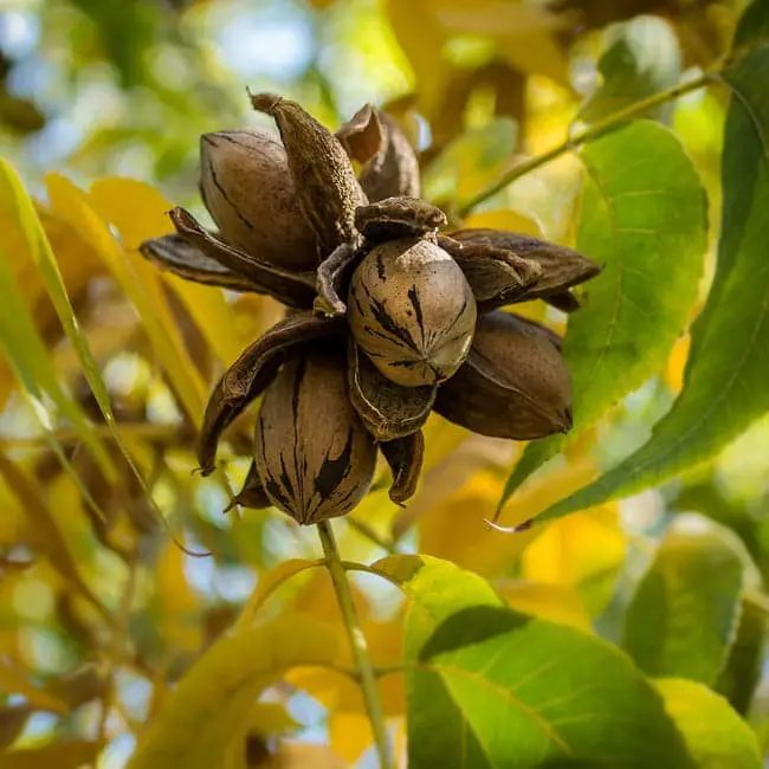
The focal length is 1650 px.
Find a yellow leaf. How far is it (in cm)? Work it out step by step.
Position in the image: (136, 292)
Edges: (58, 174), (200, 425)
Span in the image = √((200 - 58)² + (425 - 174)²) = 288 px
Actual span ≈ 5.8 cm
Distance = focal length · actual span / span in the image = 1650 · 5.8 / 288 = 33.2 cm
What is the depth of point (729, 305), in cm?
33.4
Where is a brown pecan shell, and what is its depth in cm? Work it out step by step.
Position in the image: (312, 441)
Edges: (305, 355), (320, 519)
Span in the image = √((320 - 305)² + (519 - 355)²) = 165 px
Actual span ≈ 3.0 cm
Distance = focal length · actual span / span in the image = 1650 · 3.0 / 165 = 30.0 cm
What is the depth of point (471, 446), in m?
0.40
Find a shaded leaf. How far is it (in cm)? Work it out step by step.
Position in the image: (632, 273)
Edges: (575, 508), (667, 131)
Span in the image = √((667 - 575)² + (508 - 131)²) = 388 px
Actual span ≈ 8.0 cm
Distance = focal length · actual span / span in the image = 1650 · 8.0 / 388 = 34.0 cm
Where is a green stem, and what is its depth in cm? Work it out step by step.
Position in the image: (589, 135)
Edges: (459, 211), (722, 64)
Span in the image = √((722 - 459)² + (211 - 64)²) = 301 px
Actual span ≈ 6.4 cm
Distance = focal length · actual span / span in the image = 1650 · 6.4 / 301 = 35.1 cm
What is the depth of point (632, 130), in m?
0.35
